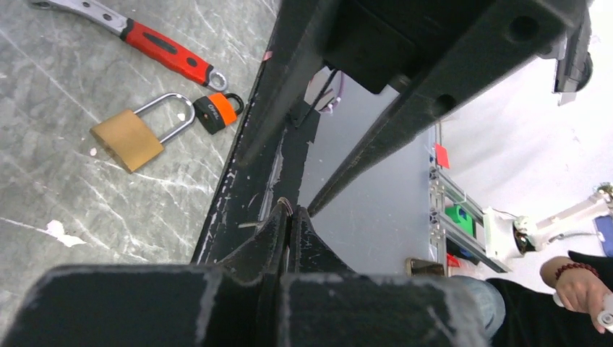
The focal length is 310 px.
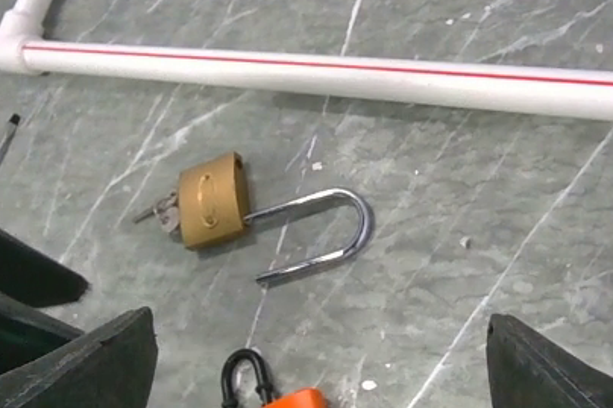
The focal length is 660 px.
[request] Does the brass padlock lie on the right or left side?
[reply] left
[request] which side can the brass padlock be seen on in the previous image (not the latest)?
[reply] left
